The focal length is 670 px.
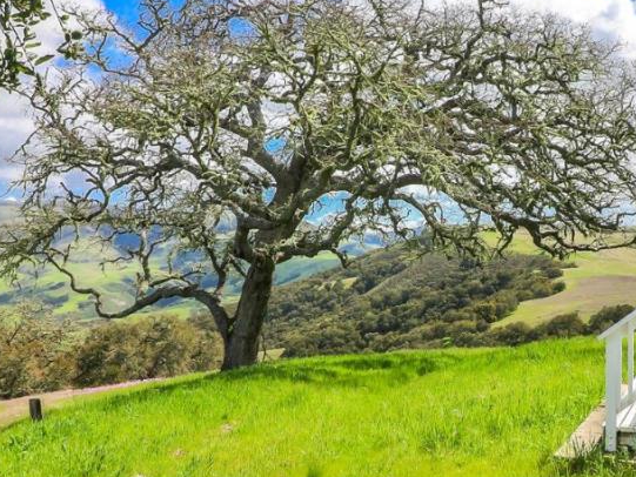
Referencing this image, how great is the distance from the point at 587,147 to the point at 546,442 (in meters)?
8.45

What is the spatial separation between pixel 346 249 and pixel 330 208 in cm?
131

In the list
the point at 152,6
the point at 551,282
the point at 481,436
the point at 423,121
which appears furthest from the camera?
the point at 551,282

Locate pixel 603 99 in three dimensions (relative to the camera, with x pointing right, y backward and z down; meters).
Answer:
(5.74, -12.53, -2.78)

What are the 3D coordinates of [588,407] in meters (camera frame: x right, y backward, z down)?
(2.82, -6.43, 1.75)

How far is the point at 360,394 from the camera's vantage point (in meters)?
9.09

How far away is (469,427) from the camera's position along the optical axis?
633cm

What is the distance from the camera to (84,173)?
13.5 meters

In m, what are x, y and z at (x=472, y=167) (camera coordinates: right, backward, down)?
(2.81, -11.58, -1.25)

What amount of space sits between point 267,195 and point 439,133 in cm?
522

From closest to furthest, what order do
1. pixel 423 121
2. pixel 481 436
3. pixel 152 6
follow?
pixel 481 436 → pixel 423 121 → pixel 152 6

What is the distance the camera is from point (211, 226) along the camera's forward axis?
1229 cm

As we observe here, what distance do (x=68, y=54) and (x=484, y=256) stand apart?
10122 millimetres

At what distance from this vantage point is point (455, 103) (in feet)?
44.3

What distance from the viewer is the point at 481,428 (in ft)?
20.6

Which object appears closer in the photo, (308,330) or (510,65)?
(510,65)

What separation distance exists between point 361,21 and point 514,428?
8770 mm

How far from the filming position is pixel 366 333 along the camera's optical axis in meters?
27.7

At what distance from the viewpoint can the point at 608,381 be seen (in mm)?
4775

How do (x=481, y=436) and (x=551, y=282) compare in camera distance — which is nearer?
(x=481, y=436)

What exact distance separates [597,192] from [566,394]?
6.60 metres

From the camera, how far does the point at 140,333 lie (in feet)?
108

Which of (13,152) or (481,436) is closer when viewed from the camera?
(481,436)
